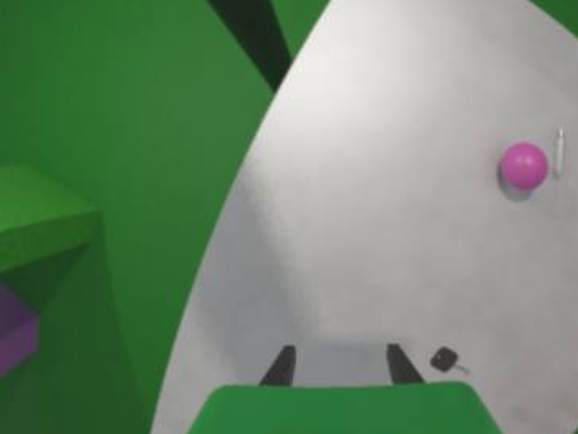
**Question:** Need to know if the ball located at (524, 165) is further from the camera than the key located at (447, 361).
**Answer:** Nope.

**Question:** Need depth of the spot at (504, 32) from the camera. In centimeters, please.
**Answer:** 24.8

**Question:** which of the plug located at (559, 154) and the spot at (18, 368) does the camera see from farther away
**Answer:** spot at (18, 368)

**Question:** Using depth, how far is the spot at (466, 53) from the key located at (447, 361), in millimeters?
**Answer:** 294

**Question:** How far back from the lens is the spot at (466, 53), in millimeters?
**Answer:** 257

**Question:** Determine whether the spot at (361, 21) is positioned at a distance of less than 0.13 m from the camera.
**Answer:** Nope.

